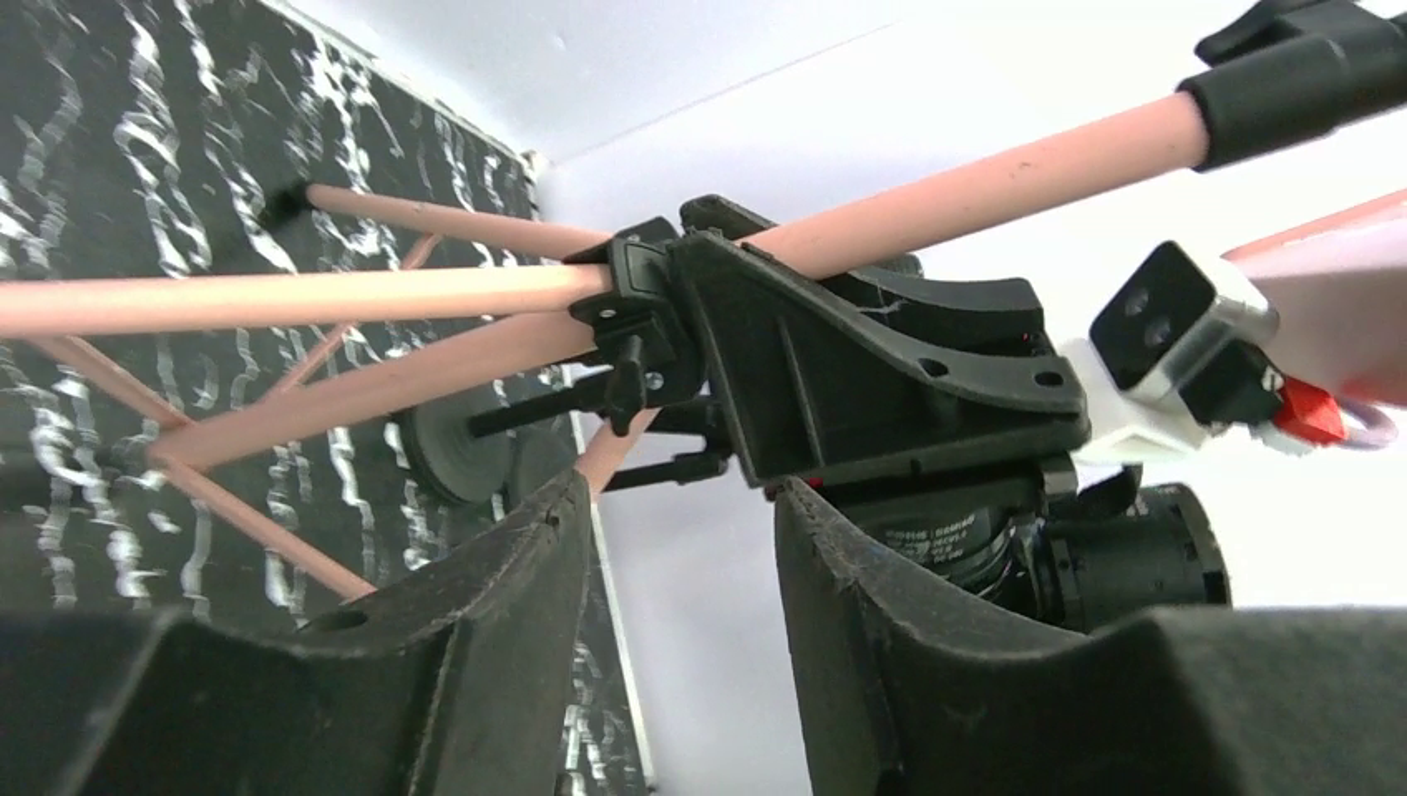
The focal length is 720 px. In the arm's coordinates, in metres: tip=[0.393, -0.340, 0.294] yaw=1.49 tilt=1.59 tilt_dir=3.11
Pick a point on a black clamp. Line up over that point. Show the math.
Black clamp: pixel (1306, 58)
Going straight down, the gripper lands: left of the picture
Offset right in the picture ≈ 0.008 m
Offset up in the picture ≈ 0.084 m
Picture right, in the arm's axes = (cos(yaw), sin(yaw)) = (cos(1.49), sin(1.49)) = (0.081, 0.997)
Picture up, in the arm's axes = (-sin(yaw), cos(yaw)) = (-0.997, 0.081)
Move = offset right × picture right + offset up × picture up = 0.008 × (0.081, 0.997) + 0.084 × (-0.997, 0.081) = (-0.083, 0.015) m
New position = tip + move = (0.393, -0.340) + (-0.083, 0.015) = (0.310, -0.325) m
Length of the move = √((-0.083)² + 0.015²) = 0.084 m
Already lined up (within 0.02 m)? 0.084 ≥ 0.02, so no
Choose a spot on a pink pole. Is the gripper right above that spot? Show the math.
Pink pole: pixel (213, 493)
Going straight down, the gripper lands: left of the picture
Offset right in the picture ≈ 0.030 m
Offset up in the picture ≈ 0.081 m
Picture right, in the arm's axes = (cos(yaw), sin(yaw)) = (cos(1.49), sin(1.49)) = (0.081, 0.997)
Picture up, in the arm's axes = (-sin(yaw), cos(yaw)) = (-0.997, 0.081)
Move = offset right × picture right + offset up × picture up = 0.030 × (0.081, 0.997) + 0.081 × (-0.997, 0.081) = (-0.078, 0.036) m
New position = tip + move = (0.393, -0.340) + (-0.078, 0.036) = (0.315, -0.304) m
Length of the move = √((-0.078)² + 0.036²) = 0.086 m
Lined up (within 0.02 m)? 0.086 ≥ 0.02, so no
